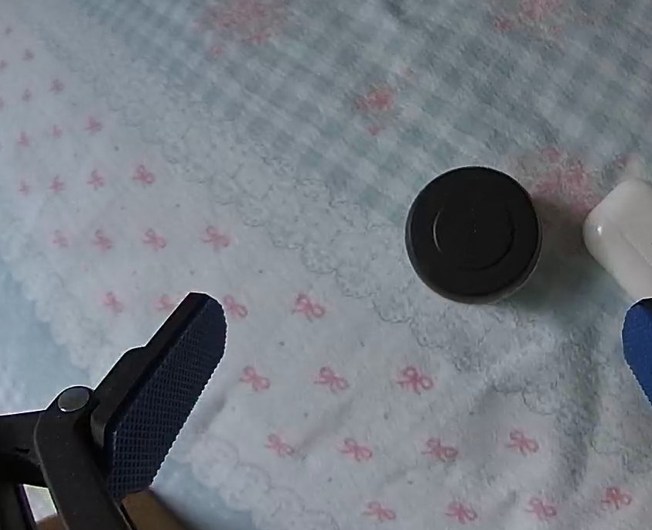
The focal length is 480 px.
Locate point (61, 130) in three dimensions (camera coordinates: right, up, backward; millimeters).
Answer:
(-189, 80, -288)

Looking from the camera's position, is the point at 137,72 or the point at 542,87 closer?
the point at 542,87

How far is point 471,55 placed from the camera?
212mm

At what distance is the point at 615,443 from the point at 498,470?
0.189 ft

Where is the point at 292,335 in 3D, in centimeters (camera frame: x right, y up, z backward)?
(-1.7, -3.5, -23.5)

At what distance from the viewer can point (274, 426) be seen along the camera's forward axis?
0.780ft

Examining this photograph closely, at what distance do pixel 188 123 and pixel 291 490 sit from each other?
8.12 inches

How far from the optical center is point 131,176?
0.872 feet

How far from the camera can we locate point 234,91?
0.249 m

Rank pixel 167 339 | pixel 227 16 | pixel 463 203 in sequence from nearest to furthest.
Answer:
1. pixel 167 339
2. pixel 463 203
3. pixel 227 16

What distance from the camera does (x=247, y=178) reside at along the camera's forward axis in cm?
24.4

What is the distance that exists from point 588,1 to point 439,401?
0.217 metres

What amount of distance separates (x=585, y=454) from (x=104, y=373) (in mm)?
265

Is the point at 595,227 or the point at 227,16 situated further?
the point at 227,16

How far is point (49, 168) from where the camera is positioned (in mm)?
289

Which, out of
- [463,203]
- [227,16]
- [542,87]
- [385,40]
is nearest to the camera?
[463,203]

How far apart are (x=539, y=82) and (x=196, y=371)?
19.9cm

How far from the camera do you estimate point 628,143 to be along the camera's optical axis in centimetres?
18.8

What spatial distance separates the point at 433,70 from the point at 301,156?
0.079m

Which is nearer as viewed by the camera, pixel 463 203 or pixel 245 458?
pixel 463 203

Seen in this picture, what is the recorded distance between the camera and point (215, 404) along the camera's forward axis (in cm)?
24.7

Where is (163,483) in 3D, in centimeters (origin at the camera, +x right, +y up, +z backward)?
(-10.3, -13.5, -25.8)

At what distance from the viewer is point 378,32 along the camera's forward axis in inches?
8.92
